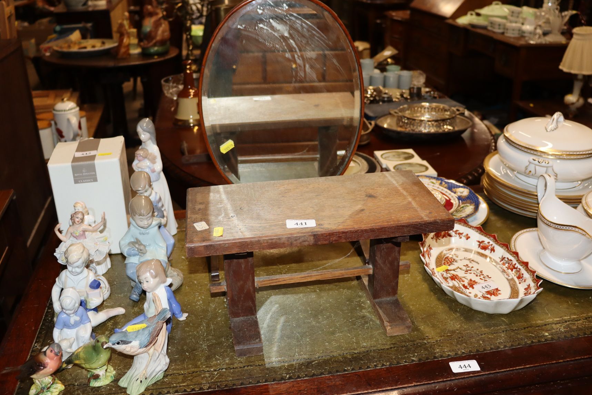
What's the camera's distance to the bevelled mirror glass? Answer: 1.55 m
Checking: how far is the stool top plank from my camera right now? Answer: 1.31 m
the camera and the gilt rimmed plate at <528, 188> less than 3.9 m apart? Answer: yep
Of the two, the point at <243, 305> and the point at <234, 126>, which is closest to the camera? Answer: the point at <243, 305>
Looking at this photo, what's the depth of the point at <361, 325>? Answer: 1.31 m
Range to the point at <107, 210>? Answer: 1.44 m
